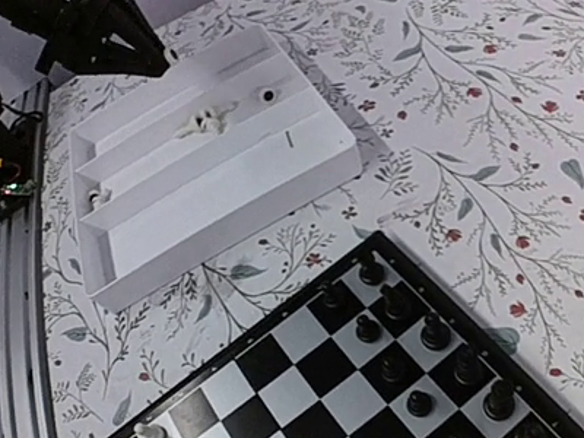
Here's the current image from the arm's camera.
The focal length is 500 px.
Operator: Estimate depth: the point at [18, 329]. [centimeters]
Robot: 45.5 centimeters
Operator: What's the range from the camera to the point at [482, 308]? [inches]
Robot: 12.6 inches
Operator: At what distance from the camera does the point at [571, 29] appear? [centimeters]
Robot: 46.1 centimeters
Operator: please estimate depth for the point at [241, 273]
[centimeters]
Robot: 40.3 centimeters
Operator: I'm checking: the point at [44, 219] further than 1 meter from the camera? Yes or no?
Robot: no
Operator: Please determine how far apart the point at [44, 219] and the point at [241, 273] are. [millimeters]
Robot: 290 millimeters
